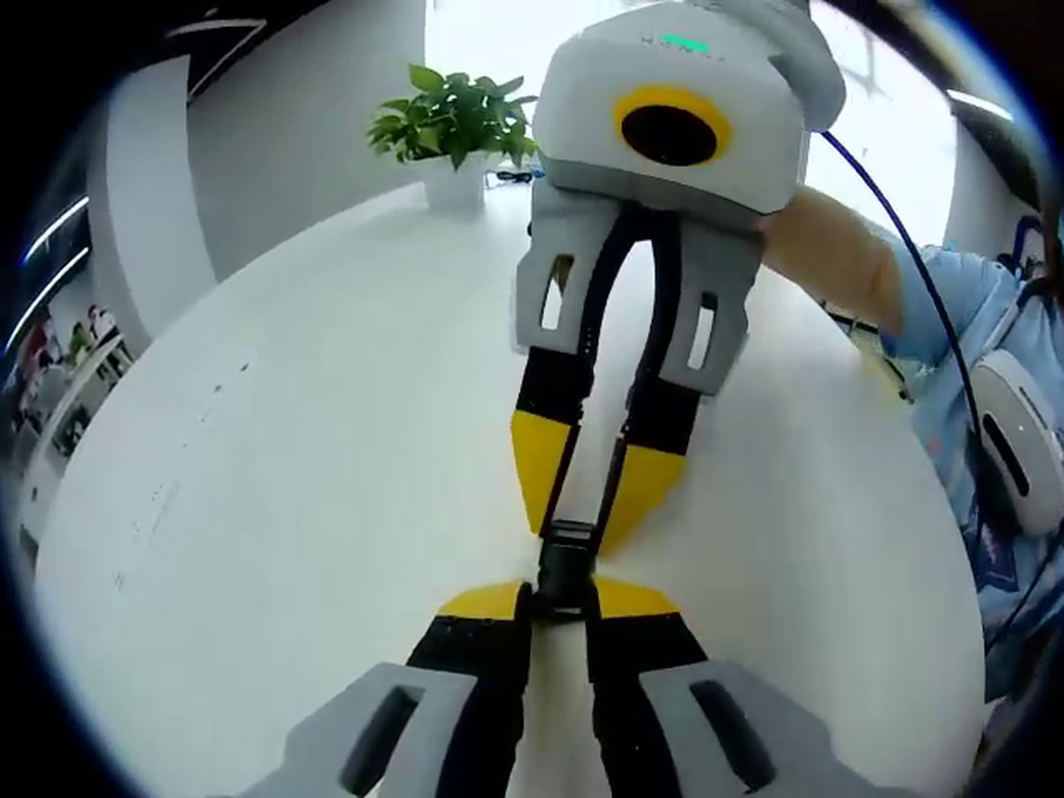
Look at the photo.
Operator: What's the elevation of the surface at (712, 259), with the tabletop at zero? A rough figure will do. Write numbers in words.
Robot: nine centimetres
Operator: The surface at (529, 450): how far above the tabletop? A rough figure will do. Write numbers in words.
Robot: four centimetres
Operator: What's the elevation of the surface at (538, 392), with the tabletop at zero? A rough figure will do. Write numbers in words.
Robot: five centimetres
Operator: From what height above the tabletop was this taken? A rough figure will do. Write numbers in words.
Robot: thirteen centimetres
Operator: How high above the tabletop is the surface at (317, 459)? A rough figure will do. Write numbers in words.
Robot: zero centimetres
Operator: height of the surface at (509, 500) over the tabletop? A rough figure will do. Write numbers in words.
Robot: zero centimetres
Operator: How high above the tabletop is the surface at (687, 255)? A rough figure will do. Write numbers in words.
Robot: nine centimetres
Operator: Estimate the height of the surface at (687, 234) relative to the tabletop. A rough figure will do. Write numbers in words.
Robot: ten centimetres
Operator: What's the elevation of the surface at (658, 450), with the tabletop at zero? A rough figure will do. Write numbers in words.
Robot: four centimetres
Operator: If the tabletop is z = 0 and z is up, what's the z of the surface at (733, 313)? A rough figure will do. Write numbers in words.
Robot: eight centimetres
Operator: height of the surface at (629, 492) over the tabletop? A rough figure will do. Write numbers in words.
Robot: three centimetres
